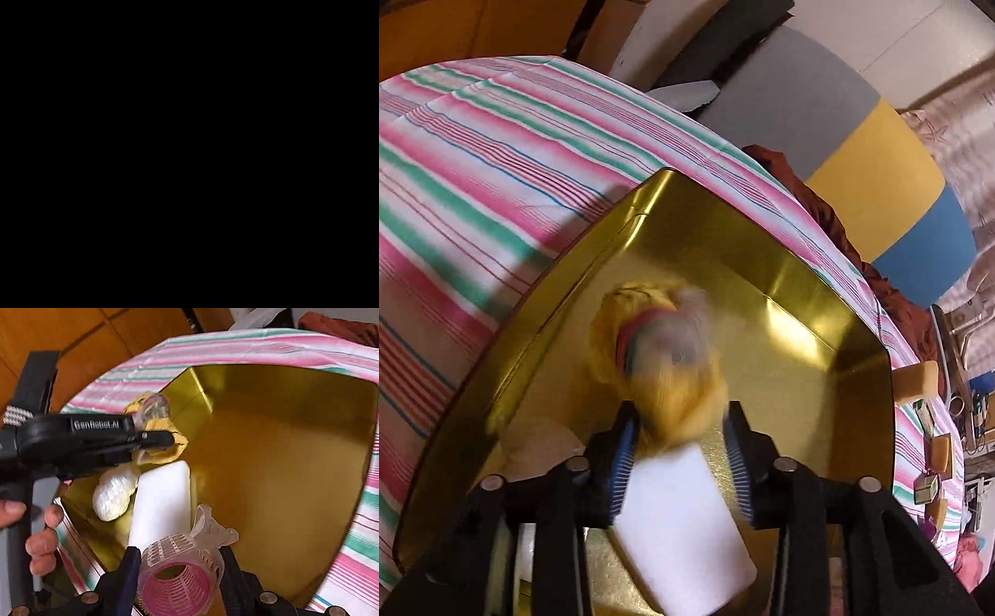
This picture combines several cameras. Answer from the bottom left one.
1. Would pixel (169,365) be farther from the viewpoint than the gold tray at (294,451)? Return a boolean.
true
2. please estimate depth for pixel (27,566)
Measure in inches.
Around 4.8 in.
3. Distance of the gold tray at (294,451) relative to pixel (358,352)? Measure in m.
About 0.253 m, straight-line.
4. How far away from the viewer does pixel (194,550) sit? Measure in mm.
I'd say 108 mm.
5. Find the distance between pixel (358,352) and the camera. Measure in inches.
Estimated at 11.4 in.
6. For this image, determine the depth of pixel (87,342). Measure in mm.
The depth is 738 mm.
